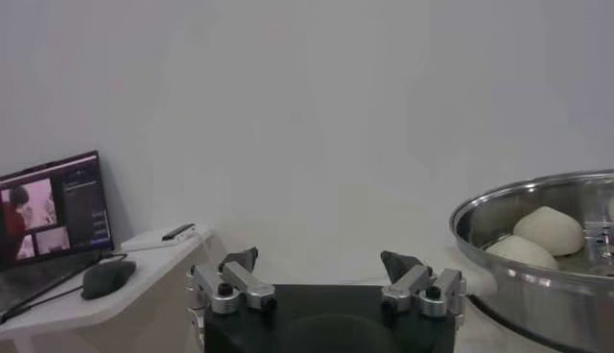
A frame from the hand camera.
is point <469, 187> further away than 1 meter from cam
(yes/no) No.
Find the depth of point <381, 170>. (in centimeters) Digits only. 69.5
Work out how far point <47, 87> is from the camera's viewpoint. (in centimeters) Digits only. 79.8
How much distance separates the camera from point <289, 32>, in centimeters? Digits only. 68.4
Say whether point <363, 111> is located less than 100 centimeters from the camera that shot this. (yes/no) Yes.
